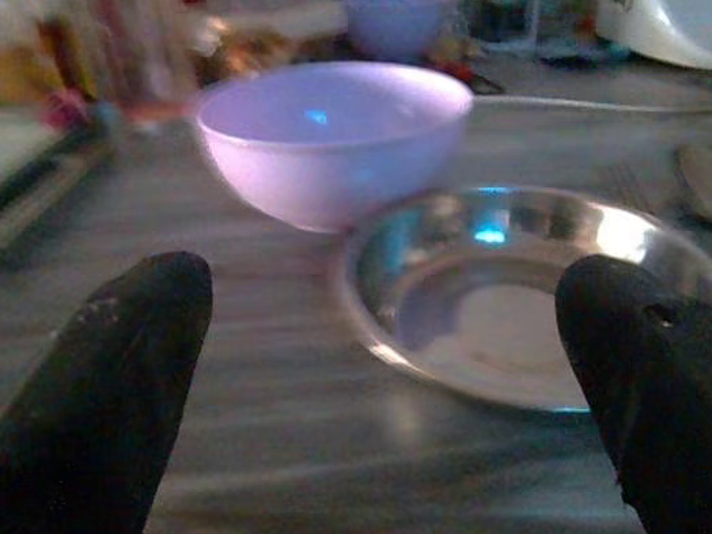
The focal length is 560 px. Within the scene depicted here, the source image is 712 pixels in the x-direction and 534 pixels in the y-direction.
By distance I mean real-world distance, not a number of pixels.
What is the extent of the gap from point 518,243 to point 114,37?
37.8 cm

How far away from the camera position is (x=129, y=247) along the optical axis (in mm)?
290

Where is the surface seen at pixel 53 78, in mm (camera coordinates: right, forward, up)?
(-255, 458, 159)

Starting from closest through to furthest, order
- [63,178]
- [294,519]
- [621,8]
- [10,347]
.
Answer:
[294,519] → [10,347] → [63,178] → [621,8]

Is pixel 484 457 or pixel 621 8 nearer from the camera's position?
pixel 484 457

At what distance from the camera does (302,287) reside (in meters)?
0.25

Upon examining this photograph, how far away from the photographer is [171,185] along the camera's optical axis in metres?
0.36

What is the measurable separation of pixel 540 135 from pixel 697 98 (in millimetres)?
181

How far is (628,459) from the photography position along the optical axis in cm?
7.7

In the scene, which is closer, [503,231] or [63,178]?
[503,231]

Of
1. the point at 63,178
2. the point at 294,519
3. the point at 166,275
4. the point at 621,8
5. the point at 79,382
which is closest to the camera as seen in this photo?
the point at 79,382

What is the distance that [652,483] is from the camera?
7.2cm

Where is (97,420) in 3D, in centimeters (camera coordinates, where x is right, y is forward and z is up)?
(-2.8, 6.1, -1.7)

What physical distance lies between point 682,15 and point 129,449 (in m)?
0.57

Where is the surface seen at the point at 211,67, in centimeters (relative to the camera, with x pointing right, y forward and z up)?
(-13.2, 49.5, 18.1)

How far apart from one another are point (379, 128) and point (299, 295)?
13.1cm

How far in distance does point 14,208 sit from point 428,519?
28.5cm

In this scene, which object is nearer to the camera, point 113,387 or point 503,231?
point 113,387

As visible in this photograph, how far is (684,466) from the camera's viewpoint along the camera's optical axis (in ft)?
0.22

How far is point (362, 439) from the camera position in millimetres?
182

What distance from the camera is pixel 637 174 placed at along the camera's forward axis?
33.8 cm

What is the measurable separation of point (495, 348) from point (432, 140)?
0.09 metres

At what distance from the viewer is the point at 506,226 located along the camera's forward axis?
25.6 centimetres
